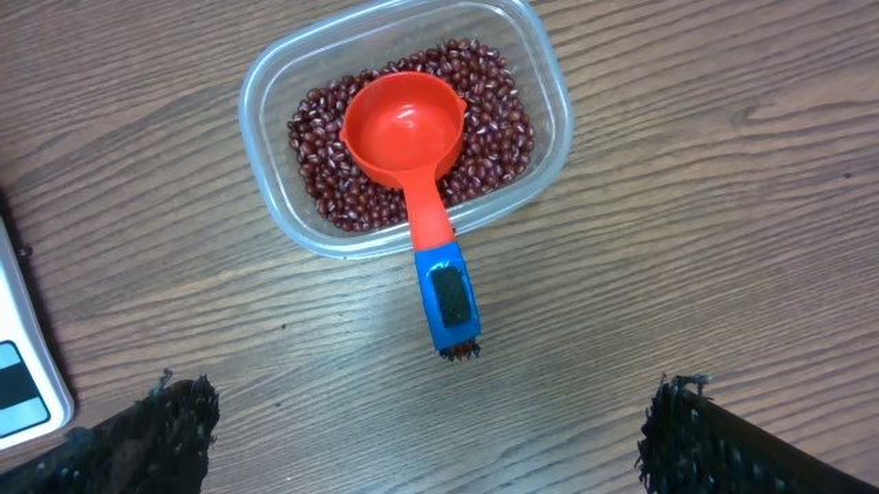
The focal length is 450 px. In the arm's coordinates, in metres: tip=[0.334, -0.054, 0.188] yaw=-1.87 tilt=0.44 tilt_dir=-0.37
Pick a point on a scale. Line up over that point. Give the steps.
Scale: at (35, 397)
Spot straight below the gripper: (429, 327)
Error right in the image ≈ -0.240 m
Error up in the image ≈ -0.056 m
Image right, in the arm's axes = (cos(yaw), sin(yaw)) = (cos(-1.87), sin(-1.87)) = (-0.295, -0.956)
Image up, in the arm's axes = (-sin(yaw), cos(yaw)) = (0.956, -0.295)
Move = error right * image right + error up * image up = -0.240 * (-0.295, -0.956) + (-0.056) * (0.956, -0.295) = (0.017, 0.246) m
New position = tip + move = (0.334, -0.054) + (0.017, 0.246) = (0.351, 0.192) m
Length of the move = sqrt(0.017^2 + 0.246^2) = 0.247 m
Lined up before moving (within 0.02 m)? 0.247 >= 0.02, so no
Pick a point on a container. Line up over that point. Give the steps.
Container: at (386, 29)
Spot straight below the gripper: (429, 327)
Error right in the image ≈ -0.023 m
Error up in the image ≈ 0.148 m
Image right, in the arm's axes = (cos(yaw), sin(yaw)) = (cos(-1.87), sin(-1.87)) = (-0.295, -0.956)
Image up, in the arm's axes = (-sin(yaw), cos(yaw)) = (0.956, -0.295)
Move = error right * image right + error up * image up = -0.023 * (-0.295, -0.956) + 0.148 * (0.956, -0.295) = (0.148, -0.022) m
New position = tip + move = (0.334, -0.054) + (0.148, -0.022) = (0.482, -0.076) m
Length of the move = sqrt(0.148^2 + (-0.022)^2) = 0.150 m
Lined up before moving (within 0.02 m)? 0.150 >= 0.02, so no
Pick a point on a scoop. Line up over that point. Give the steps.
Scoop: at (404, 115)
Spot straight below the gripper: (429, 327)
Error right in the image ≈ -0.015 m
Error up in the image ≈ 0.112 m
Image right, in the arm's axes = (cos(yaw), sin(yaw)) = (cos(-1.87), sin(-1.87)) = (-0.295, -0.956)
Image up, in the arm's axes = (-sin(yaw), cos(yaw)) = (0.956, -0.295)
Move = error right * image right + error up * image up = -0.015 * (-0.295, -0.956) + 0.112 * (0.956, -0.295) = (0.111, -0.019) m
New position = tip + move = (0.334, -0.054) + (0.111, -0.019) = (0.445, -0.073) m
Length of the move = sqrt(0.111^2 + (-0.019)^2) = 0.113 m
Lined up before moving (within 0.02 m)? 0.113 >= 0.02, so no
